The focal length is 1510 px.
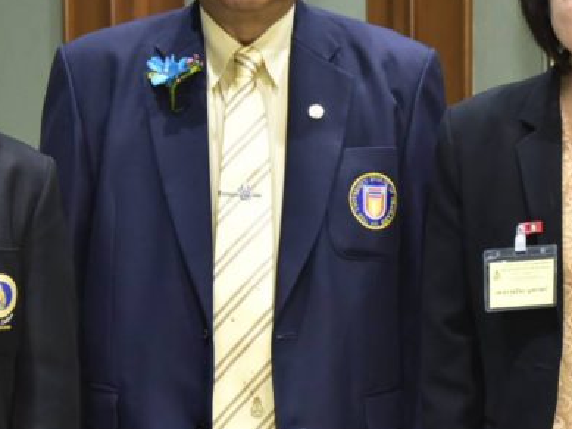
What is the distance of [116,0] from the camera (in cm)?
417

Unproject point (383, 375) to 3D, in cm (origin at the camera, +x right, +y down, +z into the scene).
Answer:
(15, 24, 229)

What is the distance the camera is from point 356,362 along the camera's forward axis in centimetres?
226

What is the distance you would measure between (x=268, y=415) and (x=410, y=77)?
565 mm

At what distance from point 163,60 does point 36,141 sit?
85.5 inches

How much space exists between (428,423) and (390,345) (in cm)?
18

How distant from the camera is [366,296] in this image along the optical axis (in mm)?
2261

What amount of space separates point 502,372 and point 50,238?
65cm

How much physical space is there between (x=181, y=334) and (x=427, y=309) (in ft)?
1.20

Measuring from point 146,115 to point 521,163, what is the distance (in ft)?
1.90

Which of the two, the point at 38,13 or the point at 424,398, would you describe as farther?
the point at 38,13

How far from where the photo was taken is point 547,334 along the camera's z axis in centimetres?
204

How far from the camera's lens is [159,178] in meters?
2.26

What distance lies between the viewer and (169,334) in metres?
2.24

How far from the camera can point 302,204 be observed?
223cm

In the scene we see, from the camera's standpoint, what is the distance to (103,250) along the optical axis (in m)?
2.29

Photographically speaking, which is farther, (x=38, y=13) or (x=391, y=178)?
(x=38, y=13)

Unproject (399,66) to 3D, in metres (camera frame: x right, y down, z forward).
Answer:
(0.18, -0.23, 2.35)

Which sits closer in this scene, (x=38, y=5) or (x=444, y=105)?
(x=444, y=105)

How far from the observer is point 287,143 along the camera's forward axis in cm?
226

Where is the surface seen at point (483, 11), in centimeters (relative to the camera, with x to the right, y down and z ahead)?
(49, -50, 368)
